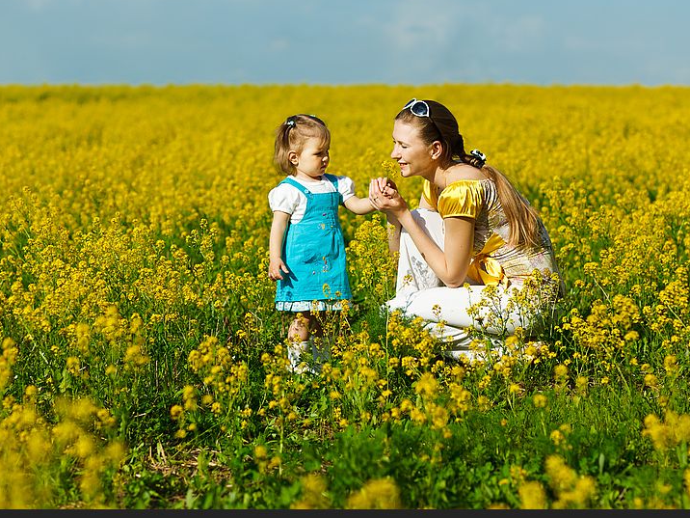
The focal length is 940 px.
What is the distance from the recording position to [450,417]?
4.81m

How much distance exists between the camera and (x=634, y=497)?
393cm

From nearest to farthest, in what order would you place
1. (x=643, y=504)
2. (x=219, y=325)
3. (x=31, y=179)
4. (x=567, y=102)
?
1. (x=643, y=504)
2. (x=219, y=325)
3. (x=31, y=179)
4. (x=567, y=102)

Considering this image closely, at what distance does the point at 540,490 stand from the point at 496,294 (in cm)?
194

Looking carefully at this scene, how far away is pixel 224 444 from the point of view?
4.73 meters

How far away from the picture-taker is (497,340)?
5547mm

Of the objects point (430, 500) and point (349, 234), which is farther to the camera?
point (349, 234)

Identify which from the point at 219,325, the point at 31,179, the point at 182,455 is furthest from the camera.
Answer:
the point at 31,179

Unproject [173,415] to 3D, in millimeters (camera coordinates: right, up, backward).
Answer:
(-828, -756, -4529)

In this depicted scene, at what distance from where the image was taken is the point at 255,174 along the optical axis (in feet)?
36.8

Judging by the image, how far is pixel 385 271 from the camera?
625 cm

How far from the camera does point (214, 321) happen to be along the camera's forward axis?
613 centimetres

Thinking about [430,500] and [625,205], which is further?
[625,205]

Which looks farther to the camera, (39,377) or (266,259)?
(266,259)

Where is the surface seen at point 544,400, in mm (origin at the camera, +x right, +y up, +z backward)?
(981, -695, -4594)

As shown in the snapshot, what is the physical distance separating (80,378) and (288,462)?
1.27 metres

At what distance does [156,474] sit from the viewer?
4.49 meters

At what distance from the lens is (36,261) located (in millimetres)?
6759

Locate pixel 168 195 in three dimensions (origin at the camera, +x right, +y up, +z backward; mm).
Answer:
(-1903, 684, -10069)

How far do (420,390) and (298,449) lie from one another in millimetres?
690

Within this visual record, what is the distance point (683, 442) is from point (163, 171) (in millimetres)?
9074

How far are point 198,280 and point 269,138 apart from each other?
1037cm

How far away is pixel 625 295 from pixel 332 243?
7.38 feet
